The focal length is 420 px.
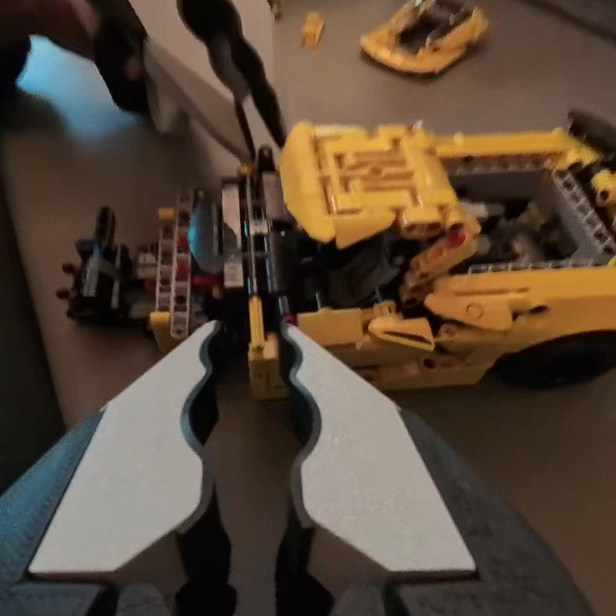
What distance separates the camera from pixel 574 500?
17.5 centimetres

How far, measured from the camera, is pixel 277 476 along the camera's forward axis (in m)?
0.164

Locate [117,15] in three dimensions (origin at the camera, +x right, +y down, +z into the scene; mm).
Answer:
(-86, -124, 197)

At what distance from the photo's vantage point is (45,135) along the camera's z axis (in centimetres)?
28.6

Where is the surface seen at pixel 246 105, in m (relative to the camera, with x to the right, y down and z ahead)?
(-0.050, -0.141, 0.329)

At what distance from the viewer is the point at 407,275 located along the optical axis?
0.171 meters

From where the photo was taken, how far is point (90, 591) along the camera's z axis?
0.051 metres

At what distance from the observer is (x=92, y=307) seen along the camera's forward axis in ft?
0.595

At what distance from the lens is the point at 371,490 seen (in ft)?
0.241

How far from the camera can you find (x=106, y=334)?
19.6 centimetres

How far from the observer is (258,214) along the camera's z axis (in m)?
0.194
